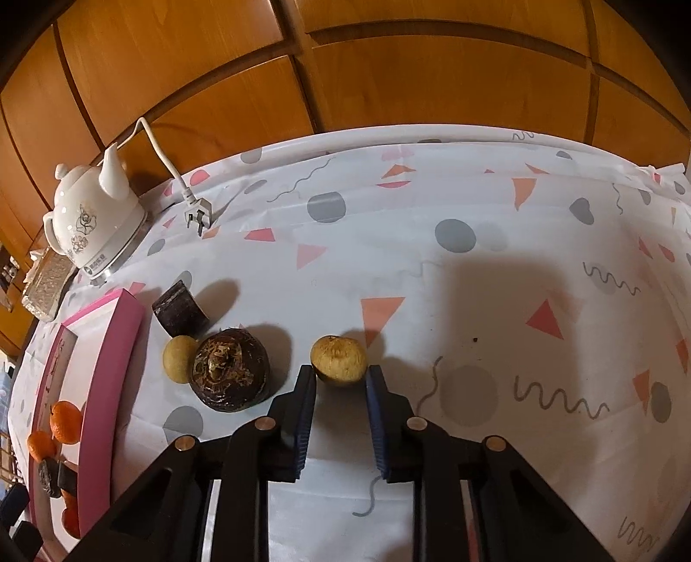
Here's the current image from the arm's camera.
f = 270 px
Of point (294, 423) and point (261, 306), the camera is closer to point (294, 423).
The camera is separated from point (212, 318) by 0.17 m.
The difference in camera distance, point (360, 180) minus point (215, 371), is 0.12 m.
